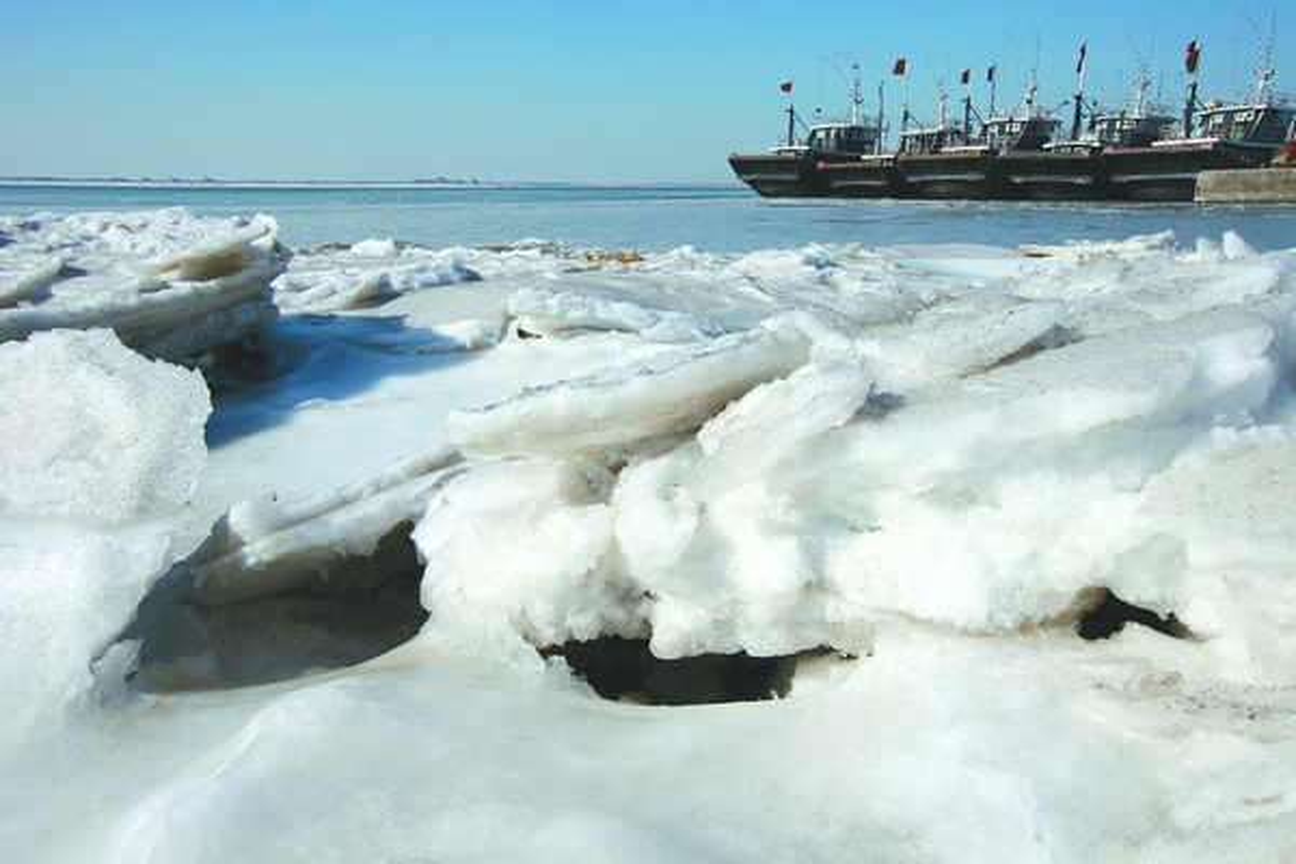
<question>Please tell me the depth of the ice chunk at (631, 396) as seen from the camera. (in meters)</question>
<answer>3.59</answer>
